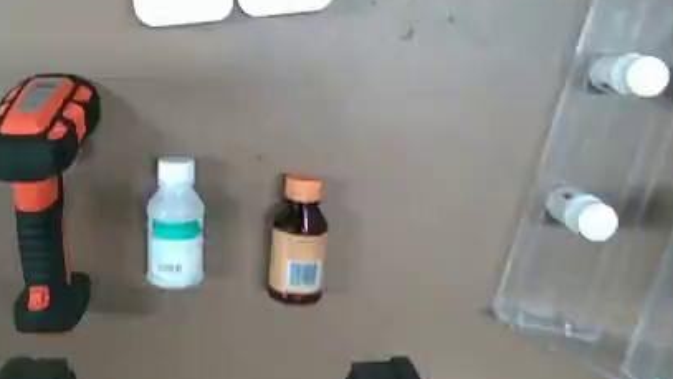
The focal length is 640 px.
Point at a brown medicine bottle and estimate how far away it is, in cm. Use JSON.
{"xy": [298, 232], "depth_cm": 49.3}
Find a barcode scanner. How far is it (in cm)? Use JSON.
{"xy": [33, 139], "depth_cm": 43.2}
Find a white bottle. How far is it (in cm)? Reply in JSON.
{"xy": [176, 207], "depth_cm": 49.4}
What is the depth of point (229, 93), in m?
0.511
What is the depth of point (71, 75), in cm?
51.1
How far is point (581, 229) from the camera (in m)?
0.463
